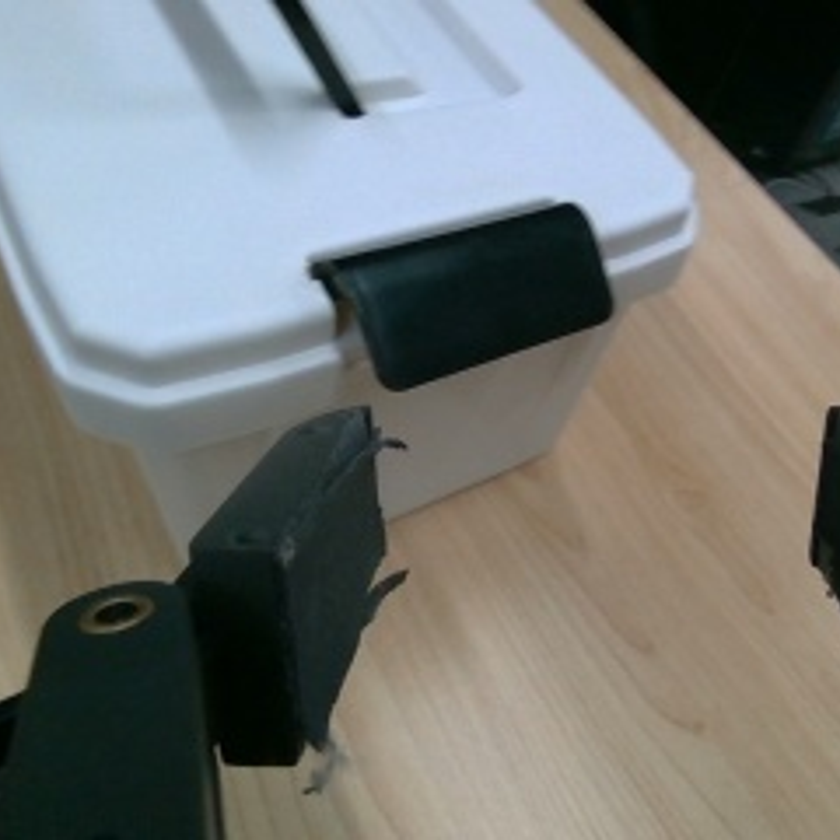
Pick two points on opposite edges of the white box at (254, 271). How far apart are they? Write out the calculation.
Physical size ≈ 16.8 cm
Opposite edges: (8, 271), (677, 271)
Size in pixels = 677 − 8 = 669 px
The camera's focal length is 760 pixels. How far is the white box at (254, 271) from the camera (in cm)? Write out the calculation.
Distance from the camera = focal length × physical size / size in pixels = 760 × 16.8 / 669 = 19.1 cm
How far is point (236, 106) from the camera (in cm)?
19.5
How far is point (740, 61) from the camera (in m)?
1.470
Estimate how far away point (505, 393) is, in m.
0.250
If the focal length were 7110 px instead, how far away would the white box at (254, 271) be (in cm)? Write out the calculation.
Distance from the camera = focal length × physical size / size in pixels = 7110 × 16.8 / 669 = 178.5 cm
